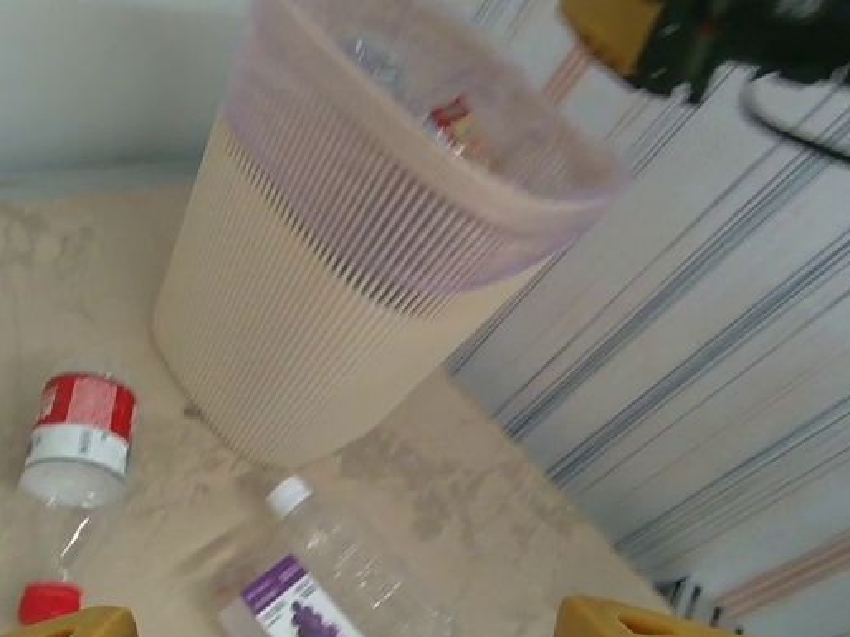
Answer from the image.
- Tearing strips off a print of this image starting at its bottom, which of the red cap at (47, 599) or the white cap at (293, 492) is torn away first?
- The red cap
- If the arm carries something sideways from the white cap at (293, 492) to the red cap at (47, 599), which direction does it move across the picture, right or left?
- Left
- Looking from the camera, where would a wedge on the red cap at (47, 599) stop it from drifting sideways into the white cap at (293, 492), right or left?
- Right
